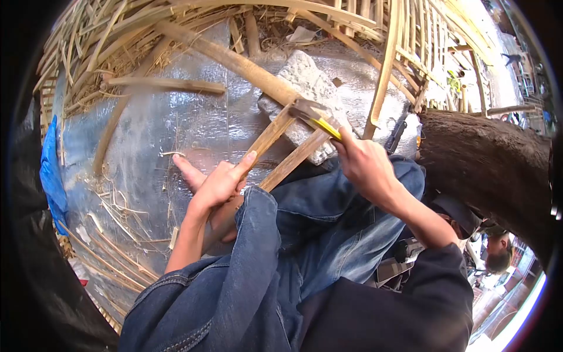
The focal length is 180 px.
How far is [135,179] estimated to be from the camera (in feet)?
1.223

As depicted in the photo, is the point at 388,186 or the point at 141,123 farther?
the point at 141,123

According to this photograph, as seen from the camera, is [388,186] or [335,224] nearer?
[388,186]

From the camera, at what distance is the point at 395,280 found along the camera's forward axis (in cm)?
47.7

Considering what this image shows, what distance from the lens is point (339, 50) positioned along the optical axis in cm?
41.3

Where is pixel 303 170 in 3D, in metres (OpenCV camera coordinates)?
(0.033, -0.004, 0.381)

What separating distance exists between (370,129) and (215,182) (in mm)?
373

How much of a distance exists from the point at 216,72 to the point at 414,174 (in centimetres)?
52.0

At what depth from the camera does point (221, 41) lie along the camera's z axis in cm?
35.5

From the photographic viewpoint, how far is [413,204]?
243 millimetres

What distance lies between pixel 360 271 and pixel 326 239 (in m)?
0.138

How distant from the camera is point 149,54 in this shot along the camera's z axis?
0.314m

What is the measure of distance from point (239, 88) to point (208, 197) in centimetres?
27.1

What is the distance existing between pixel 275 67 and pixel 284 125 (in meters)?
0.189

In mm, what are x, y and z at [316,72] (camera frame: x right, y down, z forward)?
(57, -203, 320)

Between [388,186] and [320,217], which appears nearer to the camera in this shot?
[388,186]

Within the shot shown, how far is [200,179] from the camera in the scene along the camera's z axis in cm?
35.1

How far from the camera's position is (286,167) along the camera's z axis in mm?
332

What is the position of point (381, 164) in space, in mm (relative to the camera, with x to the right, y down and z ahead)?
(142, -13, 248)

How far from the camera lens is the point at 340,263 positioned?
35.6 cm

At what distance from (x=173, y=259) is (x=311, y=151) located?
0.326 metres
